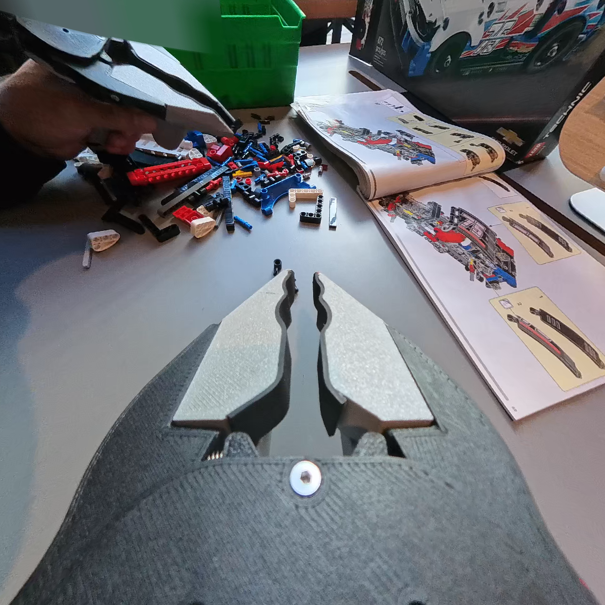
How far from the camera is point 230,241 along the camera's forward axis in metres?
0.259

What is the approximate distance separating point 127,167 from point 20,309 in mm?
185

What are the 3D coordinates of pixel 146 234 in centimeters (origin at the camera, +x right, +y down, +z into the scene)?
(-15.5, -6.8, 25.9)

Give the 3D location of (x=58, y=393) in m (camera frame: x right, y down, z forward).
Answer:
(-0.166, 0.062, 0.178)

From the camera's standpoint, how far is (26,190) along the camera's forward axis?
0.272 m

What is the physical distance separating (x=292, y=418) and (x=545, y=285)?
0.266m

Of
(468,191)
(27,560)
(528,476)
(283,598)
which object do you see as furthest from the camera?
(468,191)

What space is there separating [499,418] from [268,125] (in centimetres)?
44.5

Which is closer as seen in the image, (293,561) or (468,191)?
(293,561)

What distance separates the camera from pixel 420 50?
1.405ft

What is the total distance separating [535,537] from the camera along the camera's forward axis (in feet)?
0.151

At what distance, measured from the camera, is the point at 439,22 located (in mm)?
389

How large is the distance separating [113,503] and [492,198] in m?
0.402

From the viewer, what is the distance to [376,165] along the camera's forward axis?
0.283m

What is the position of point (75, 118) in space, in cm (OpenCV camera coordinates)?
(-20.1, -16.3, 23.0)

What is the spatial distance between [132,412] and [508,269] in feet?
1.030

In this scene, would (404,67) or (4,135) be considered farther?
(404,67)

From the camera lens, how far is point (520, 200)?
0.308 metres

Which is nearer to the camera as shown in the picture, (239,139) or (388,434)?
(388,434)

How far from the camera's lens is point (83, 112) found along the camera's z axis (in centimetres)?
22.5

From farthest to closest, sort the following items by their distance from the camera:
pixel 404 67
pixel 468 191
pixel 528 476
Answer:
pixel 404 67
pixel 468 191
pixel 528 476

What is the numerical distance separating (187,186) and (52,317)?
6.98 inches

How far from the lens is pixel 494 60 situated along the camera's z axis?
0.345 meters
